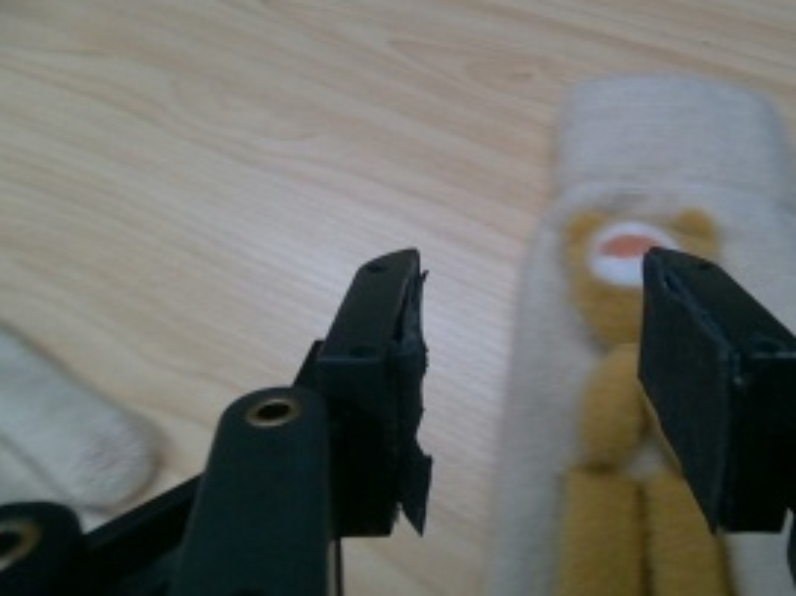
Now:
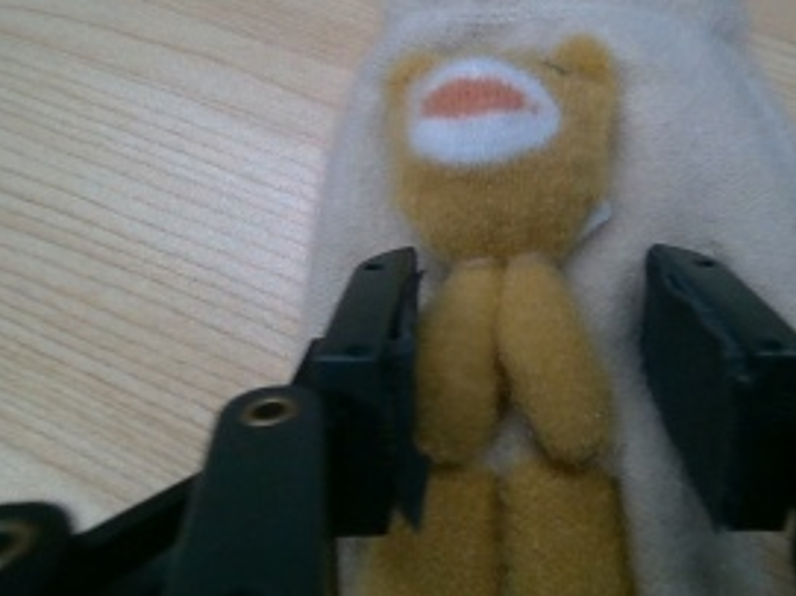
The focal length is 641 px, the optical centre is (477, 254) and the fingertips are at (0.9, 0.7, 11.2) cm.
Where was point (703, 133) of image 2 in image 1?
[773, 273]
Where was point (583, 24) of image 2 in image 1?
[693, 199]
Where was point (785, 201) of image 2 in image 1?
out of view
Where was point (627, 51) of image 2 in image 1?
[723, 218]
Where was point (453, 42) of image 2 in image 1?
[607, 205]
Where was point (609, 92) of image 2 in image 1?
[712, 246]
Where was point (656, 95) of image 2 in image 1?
[742, 248]
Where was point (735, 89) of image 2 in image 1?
[795, 244]
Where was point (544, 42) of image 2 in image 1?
[668, 210]
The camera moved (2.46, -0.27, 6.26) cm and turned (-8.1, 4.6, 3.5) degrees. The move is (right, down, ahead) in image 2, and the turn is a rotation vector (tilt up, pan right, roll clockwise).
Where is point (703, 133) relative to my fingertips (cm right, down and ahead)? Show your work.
In image 1: (773, 273)
Lens distortion: small
Without the rotation = (773, 273) rotated by (8.1, -4.6, -3.5) degrees = (712, 167)
Disparity in y = 167 - 133 = 34 px
Pixels from centre = 167 - 254 = -87 px
Depth = (focal length * move down - pixels from centre * move ahead) / disparity = (641 * (-0.27) - (-87) * 6.26) / 34 = (-173.07 - (-544.62)) / 34 = 371.55 / 34 = 10.9 cm
Right of the camera = (x - centre x) * depth / focal length = (703 - 477) * 10.9 / 641 = 3.8 cm
Down from the camera = (y - centre y) * depth / focal length = (133 - 254) * 10.9 / 641 = -2.1 cm
From the fingertips = (right, down, depth) - fingertips = (3.8, -2.1, 10.9) - (0.9, 0.7, 11.2) = (2.9, -2.8, -0.3) cm
Between the fingers? no
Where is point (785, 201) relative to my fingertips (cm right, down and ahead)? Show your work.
In image 1: out of view, so can't triangulate
Depth by eye: about 10.4 cm
Right of the camera = (x - centre x) * depth / focal length = (785 - 477) * 10.4 / 641 = 5.0 cm
Down from the camera = (y - centre y) * depth / focal length = (201 - 254) * 10.4 / 641 = -0.9 cm
From the fingertips = (right, down, depth) - fingertips = (5.0, -0.9, 10.4) - (0.9, 0.7, 11.2) = (4.1, -1.6, -0.8) cm
Between the fingers? maybe
